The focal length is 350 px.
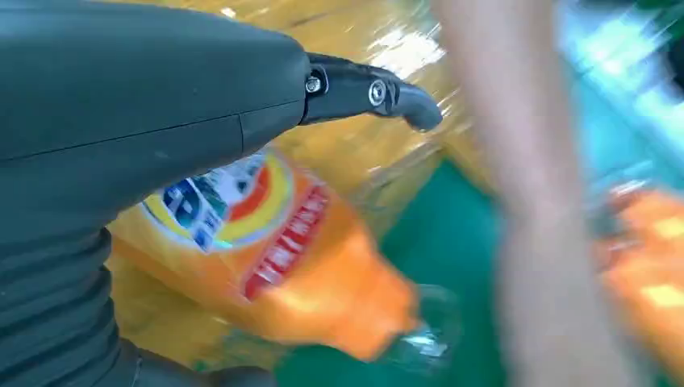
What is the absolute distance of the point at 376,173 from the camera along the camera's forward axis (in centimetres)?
27.7

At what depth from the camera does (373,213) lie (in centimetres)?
26.1

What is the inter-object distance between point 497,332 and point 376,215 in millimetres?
127

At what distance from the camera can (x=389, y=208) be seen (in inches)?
10.56

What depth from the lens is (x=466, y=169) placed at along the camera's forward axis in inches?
12.60

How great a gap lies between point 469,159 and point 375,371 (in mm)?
205

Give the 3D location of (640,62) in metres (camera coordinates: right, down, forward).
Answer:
(0.588, -0.267, 0.687)

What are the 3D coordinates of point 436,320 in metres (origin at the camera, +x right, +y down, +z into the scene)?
(0.062, 0.088, 0.242)

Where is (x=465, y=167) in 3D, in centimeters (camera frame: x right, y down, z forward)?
(10.9, -2.6, 32.0)

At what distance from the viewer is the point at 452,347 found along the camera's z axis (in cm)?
23.7

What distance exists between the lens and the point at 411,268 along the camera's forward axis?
252 mm

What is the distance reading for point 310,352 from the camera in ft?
0.650

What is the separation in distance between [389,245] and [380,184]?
50 mm

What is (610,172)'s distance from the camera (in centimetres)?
44.9

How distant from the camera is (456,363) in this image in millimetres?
233
